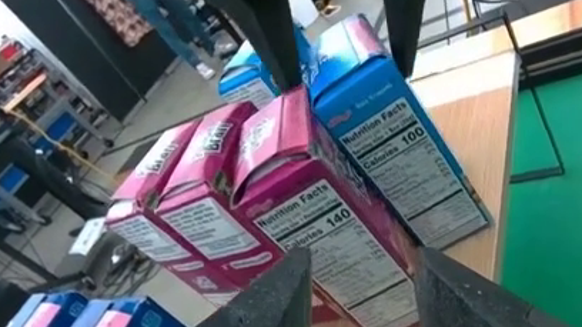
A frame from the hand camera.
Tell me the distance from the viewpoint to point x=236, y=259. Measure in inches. About 9.6 inches.
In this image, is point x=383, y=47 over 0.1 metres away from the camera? Yes.
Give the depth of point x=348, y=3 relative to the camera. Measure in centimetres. About 381.5 centimetres.
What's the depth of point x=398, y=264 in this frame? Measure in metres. About 0.211 metres.
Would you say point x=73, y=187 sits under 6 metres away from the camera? Yes.
